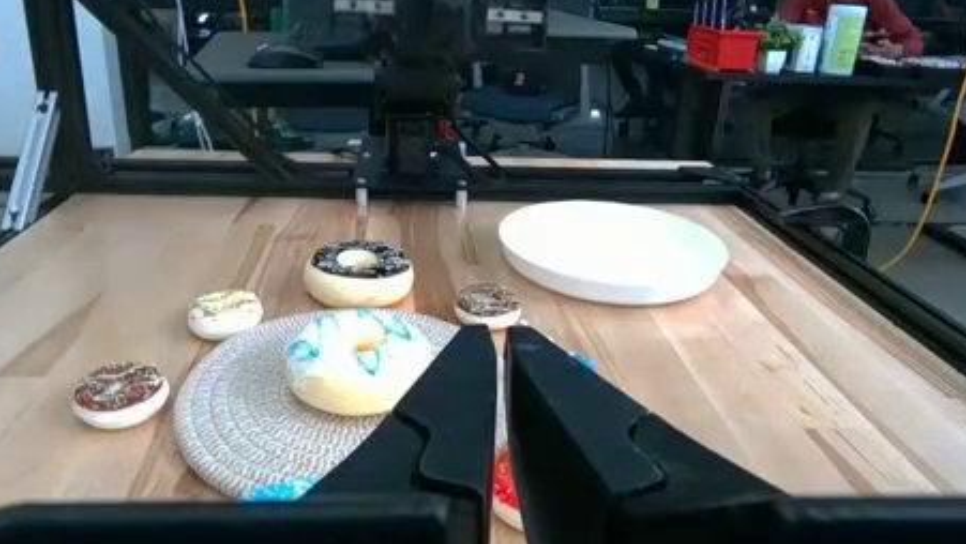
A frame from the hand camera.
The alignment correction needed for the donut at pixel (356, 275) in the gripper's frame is 7.2 centimetres left and 15.1 centimetres down.
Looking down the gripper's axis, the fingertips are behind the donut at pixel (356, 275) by 37.1 centimetres.
